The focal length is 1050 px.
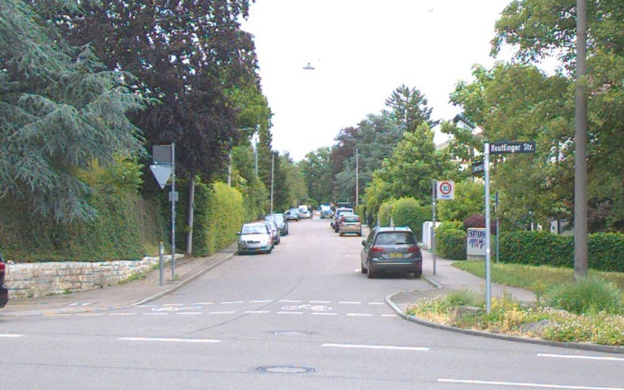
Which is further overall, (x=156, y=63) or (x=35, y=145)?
(x=156, y=63)

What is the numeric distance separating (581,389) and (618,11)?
18946mm

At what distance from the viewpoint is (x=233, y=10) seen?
4301 centimetres

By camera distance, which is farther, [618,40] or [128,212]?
[128,212]

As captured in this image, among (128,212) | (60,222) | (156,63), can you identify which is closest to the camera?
(60,222)

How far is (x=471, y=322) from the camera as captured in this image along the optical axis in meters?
17.4

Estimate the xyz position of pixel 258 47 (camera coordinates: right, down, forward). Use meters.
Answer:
(-2.37, -6.35, 48.06)

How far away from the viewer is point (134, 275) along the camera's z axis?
35.4 m

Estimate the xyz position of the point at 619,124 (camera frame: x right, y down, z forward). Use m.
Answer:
(8.00, -1.75, 26.74)

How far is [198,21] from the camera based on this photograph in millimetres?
47269

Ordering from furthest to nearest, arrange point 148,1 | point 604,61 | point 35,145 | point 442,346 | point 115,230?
point 148,1
point 115,230
point 35,145
point 604,61
point 442,346

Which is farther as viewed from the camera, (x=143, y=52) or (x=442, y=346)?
(x=143, y=52)

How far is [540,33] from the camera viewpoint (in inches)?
1233

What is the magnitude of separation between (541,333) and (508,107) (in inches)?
684

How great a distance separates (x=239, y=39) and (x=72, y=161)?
18.3m

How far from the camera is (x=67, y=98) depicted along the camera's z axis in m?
29.6

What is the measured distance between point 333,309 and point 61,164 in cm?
1214

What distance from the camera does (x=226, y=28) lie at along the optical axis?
4412 cm

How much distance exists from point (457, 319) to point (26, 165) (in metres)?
13.2

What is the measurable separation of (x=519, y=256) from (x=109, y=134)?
18788 mm

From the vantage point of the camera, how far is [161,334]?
52.6 ft

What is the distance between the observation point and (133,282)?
111 ft

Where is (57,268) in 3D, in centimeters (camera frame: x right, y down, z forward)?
(-668, 186, 2837)
